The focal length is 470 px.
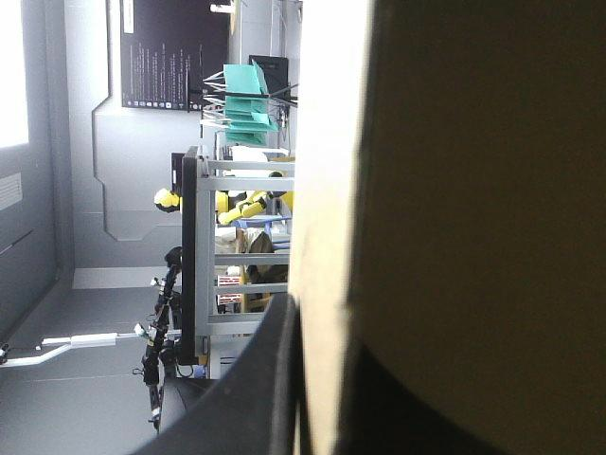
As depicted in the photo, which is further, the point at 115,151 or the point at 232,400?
the point at 115,151

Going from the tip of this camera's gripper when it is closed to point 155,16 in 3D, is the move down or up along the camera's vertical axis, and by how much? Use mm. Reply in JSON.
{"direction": "up", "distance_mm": 2041}

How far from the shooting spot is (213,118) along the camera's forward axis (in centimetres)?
341.1

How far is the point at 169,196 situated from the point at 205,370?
1.735 metres

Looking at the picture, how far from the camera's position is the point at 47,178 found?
206.61 inches

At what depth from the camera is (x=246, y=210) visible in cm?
346.0

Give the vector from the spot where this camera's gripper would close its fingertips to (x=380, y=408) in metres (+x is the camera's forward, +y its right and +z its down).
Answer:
(-0.051, 0.010, -0.002)

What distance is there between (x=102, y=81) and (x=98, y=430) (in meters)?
3.618

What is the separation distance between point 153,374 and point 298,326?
2075 mm

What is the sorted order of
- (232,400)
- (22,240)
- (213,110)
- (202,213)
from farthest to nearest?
1. (22,240)
2. (213,110)
3. (202,213)
4. (232,400)

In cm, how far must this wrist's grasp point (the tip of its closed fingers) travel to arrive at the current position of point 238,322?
178.7

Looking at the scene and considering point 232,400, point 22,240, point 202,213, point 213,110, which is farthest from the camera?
point 22,240

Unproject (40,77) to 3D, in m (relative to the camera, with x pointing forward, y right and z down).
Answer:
(4.994, -2.733, -1.340)

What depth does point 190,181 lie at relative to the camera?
1629mm

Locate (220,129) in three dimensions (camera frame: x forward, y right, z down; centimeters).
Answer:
(342.0, -57.8, -54.6)

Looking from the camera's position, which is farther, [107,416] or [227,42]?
[227,42]

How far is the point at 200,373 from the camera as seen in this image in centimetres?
202.9

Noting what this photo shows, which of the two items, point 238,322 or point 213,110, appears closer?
point 238,322

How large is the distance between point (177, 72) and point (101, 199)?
176.2cm

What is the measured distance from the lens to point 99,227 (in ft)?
18.644

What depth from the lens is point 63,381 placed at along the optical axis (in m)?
3.884

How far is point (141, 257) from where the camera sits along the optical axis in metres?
5.836

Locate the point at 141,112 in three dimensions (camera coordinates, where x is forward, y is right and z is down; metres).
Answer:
(5.344, -1.791, -1.043)

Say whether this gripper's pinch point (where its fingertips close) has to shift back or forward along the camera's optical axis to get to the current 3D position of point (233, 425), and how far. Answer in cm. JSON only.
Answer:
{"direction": "back", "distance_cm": 5.5}

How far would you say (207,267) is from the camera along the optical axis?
1.761m

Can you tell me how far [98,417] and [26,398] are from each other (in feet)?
2.288

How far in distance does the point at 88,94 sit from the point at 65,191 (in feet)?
3.776
